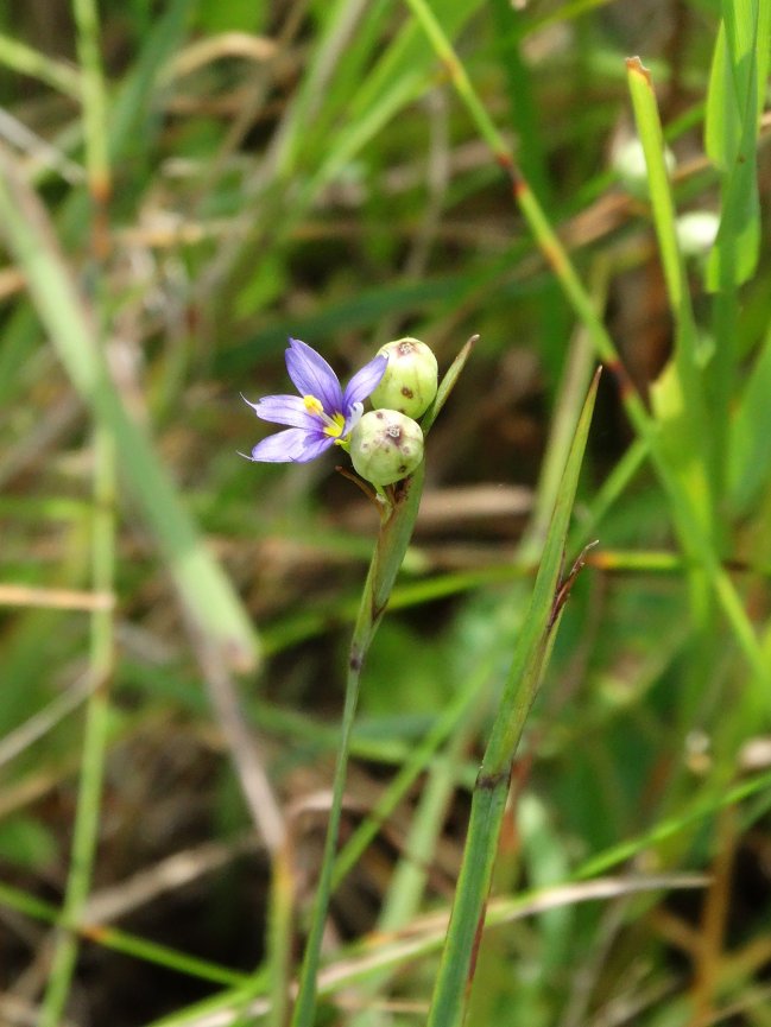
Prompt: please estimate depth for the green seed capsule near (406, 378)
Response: approx. 13.1cm

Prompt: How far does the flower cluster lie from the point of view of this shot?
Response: approx. 14.0cm

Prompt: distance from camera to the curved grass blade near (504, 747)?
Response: approx. 12.8cm

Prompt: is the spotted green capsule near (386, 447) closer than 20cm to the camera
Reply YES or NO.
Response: YES

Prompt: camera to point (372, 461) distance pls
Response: approx. 12.6cm

